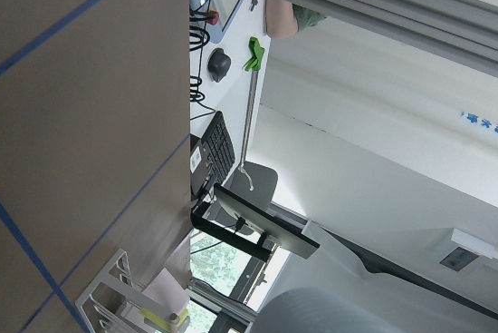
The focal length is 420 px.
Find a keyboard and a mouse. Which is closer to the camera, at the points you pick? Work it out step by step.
Keyboard: at (216, 141), depth ≈ 135.4 cm
Mouse: at (220, 62), depth ≈ 106.7 cm
Compare the depths: 106.7 < 135.4
Answer: mouse
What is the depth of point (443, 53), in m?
0.482
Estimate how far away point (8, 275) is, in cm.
53.7
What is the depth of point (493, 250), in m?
2.380
